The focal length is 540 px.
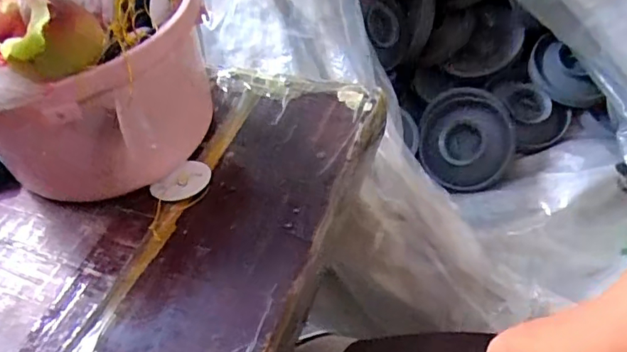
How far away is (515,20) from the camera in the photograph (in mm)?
892

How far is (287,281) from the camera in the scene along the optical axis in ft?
1.288

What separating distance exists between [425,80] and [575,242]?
1.085ft

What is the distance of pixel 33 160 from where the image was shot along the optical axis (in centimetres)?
42.8

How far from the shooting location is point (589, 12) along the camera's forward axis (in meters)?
0.601

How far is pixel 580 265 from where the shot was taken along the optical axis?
2.454ft

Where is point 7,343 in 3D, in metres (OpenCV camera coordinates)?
(-0.219, 0.120, 0.385)

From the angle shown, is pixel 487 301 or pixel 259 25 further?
pixel 259 25

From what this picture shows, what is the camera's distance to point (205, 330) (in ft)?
1.234

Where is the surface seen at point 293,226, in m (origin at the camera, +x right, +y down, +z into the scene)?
(-0.016, 0.041, 0.434)

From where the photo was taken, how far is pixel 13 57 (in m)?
0.356

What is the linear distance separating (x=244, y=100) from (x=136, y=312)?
0.250m

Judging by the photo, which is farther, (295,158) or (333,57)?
(333,57)

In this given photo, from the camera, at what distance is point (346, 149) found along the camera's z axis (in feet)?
1.592

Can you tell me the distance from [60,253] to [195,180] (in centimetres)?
12.4

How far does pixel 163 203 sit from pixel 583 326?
33.4 cm

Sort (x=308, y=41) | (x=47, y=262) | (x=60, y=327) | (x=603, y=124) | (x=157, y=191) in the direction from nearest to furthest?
(x=60, y=327)
(x=47, y=262)
(x=157, y=191)
(x=308, y=41)
(x=603, y=124)

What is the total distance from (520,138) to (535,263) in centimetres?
20.1

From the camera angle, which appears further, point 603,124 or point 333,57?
point 603,124

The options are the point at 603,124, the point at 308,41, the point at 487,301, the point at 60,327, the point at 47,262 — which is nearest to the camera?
the point at 60,327

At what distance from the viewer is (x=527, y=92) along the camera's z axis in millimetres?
844

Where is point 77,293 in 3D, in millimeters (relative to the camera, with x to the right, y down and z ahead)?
(-179, 89, 407)

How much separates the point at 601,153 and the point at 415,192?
1.205 ft
